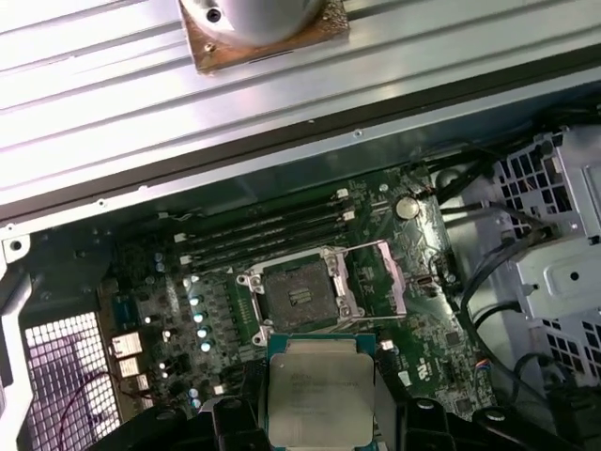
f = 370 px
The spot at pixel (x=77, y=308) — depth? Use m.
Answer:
0.276 metres
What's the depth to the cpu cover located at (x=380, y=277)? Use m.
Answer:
0.335 metres
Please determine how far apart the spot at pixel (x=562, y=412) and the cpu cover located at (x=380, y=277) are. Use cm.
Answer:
16.2 centimetres
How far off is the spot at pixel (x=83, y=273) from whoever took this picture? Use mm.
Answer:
263 millimetres
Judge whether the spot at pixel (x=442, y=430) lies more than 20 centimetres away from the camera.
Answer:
no
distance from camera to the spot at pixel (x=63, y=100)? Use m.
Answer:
0.368 metres
